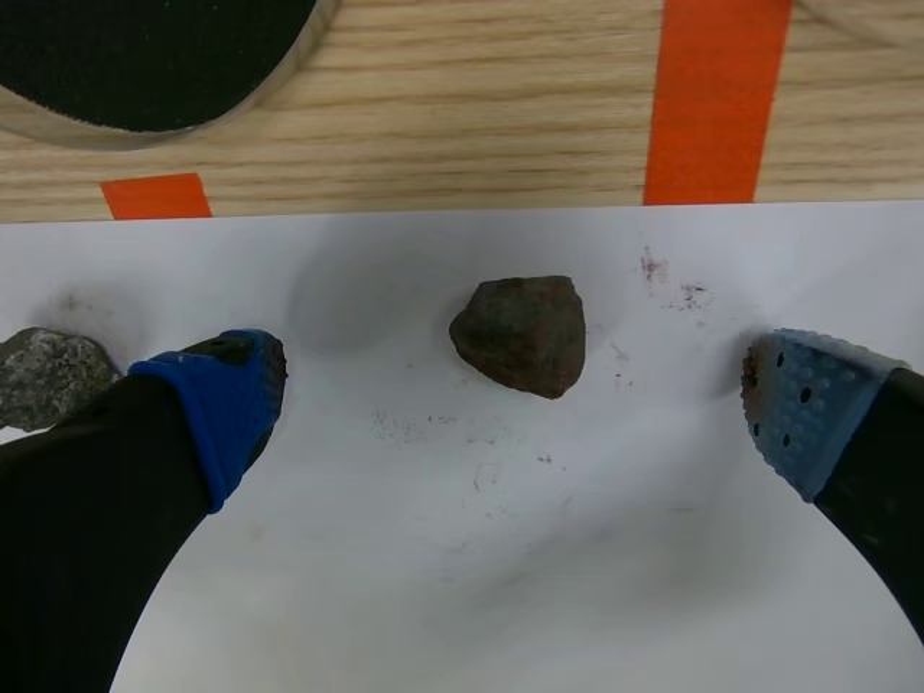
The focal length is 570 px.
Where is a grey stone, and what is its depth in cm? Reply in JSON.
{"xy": [52, 371], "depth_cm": 11.4}
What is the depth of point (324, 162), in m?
0.10
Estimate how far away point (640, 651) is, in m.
0.16
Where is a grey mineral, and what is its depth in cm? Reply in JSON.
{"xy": [521, 331], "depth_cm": 9.5}
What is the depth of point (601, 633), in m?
0.16
